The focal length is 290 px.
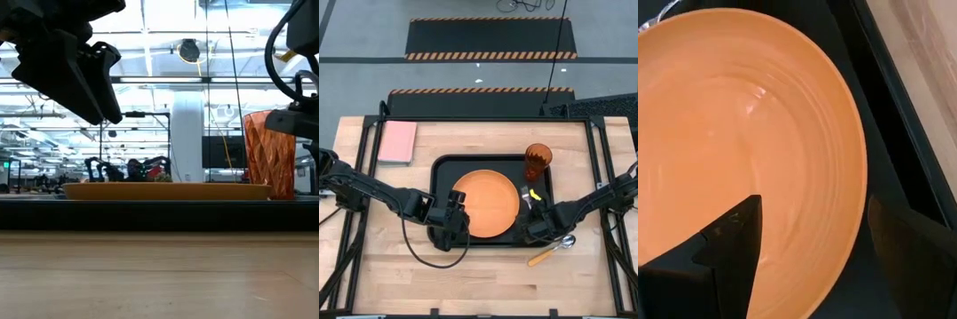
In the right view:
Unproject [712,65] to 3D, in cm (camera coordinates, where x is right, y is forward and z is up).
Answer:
(-6.6, 22.0, 7.2)

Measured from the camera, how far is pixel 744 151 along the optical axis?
21.6 centimetres

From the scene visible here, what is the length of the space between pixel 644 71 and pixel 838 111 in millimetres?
164

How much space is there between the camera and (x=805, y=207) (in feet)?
0.622

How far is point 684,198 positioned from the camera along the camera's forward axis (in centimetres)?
22.1

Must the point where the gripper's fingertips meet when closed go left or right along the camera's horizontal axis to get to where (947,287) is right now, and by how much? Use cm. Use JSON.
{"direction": "right", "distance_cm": 2.5}

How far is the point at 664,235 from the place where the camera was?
0.715ft

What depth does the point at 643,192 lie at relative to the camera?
23.1 cm

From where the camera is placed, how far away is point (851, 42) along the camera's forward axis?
21.6 centimetres

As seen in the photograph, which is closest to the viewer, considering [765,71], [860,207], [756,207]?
[756,207]

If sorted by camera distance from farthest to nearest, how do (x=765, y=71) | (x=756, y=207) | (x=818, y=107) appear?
1. (x=765, y=71)
2. (x=818, y=107)
3. (x=756, y=207)

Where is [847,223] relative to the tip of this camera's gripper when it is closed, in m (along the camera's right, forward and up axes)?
(0.020, 0.051, -0.015)

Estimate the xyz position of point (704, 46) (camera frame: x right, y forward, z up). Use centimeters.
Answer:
(-7.1, 21.7, 8.6)

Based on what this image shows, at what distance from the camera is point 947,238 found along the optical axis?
71 mm

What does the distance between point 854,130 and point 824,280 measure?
0.086 m

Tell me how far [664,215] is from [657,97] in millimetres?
97

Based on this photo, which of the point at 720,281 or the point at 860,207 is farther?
the point at 860,207

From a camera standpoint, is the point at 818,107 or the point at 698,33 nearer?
the point at 818,107

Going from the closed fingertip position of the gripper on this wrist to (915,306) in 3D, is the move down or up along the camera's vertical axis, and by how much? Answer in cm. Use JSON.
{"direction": "down", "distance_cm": 1.8}

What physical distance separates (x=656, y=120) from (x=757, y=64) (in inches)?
4.02

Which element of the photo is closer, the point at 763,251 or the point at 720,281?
the point at 720,281

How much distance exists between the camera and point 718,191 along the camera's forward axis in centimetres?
21.5

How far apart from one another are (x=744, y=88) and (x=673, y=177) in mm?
91

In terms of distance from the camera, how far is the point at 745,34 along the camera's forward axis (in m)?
0.206

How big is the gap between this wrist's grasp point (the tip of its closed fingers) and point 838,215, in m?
0.061

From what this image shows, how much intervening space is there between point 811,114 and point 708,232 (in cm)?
12.9

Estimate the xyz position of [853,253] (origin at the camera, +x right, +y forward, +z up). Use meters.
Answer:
(0.037, 0.188, -0.061)
